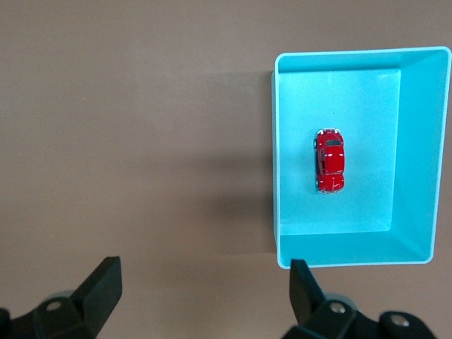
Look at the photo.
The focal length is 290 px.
| fingertips to the toy at column 328, row 143 | 182 millimeters right, 53 millimeters up, 320 millimeters forward |
